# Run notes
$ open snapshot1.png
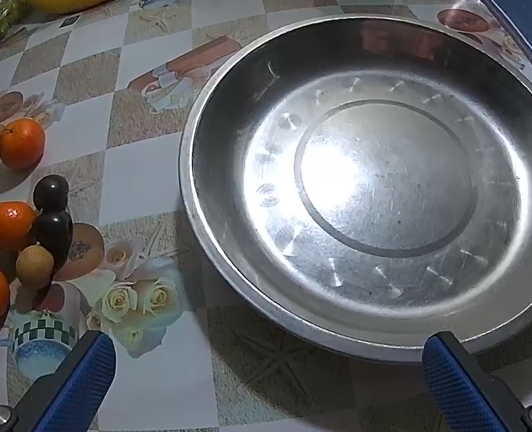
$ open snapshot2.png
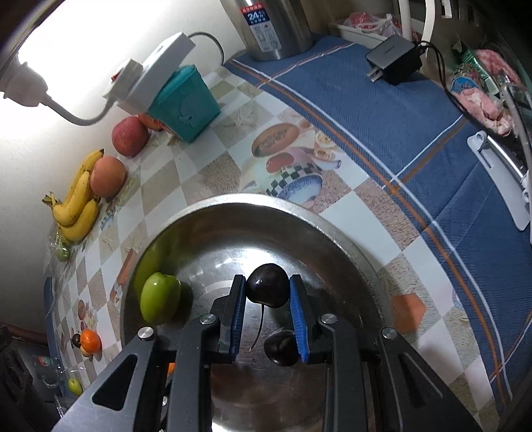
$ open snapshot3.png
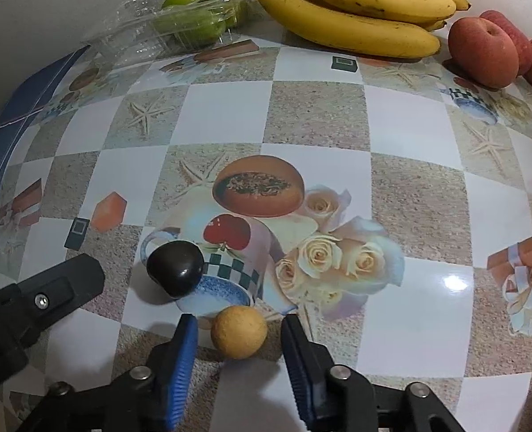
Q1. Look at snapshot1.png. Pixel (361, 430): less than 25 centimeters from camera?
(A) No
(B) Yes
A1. (B) Yes

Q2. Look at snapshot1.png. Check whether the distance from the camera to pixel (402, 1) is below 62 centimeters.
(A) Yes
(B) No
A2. (A) Yes

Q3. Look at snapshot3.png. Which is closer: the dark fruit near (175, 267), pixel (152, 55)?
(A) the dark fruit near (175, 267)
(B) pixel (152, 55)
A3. (A) the dark fruit near (175, 267)

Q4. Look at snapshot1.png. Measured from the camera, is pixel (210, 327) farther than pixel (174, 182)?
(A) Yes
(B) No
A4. (B) No

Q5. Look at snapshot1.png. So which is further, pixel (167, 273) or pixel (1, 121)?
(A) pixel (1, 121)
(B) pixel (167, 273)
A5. (A) pixel (1, 121)

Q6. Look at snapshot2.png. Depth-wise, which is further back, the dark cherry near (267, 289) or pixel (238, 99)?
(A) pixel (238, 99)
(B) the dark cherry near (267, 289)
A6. (A) pixel (238, 99)

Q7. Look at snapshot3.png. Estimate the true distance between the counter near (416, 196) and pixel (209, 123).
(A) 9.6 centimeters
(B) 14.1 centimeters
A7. (B) 14.1 centimeters

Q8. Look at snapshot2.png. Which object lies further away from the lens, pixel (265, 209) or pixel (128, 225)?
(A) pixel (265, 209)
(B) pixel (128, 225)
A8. (B) pixel (128, 225)

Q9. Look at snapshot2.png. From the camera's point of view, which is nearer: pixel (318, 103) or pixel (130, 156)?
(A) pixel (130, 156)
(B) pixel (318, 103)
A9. (B) pixel (318, 103)

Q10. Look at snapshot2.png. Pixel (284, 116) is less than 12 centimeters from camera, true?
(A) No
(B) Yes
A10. (A) No

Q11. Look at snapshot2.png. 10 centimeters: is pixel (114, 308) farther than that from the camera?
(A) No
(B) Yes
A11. (B) Yes

